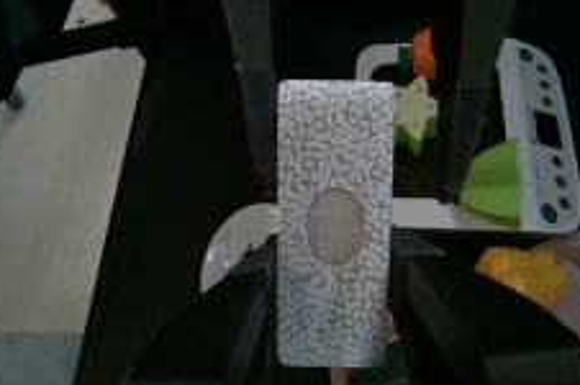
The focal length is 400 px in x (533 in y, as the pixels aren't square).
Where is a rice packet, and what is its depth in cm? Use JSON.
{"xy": [332, 222], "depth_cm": 12.2}
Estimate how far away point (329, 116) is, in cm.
12.0
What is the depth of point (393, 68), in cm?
39.0
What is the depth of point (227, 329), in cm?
8.5
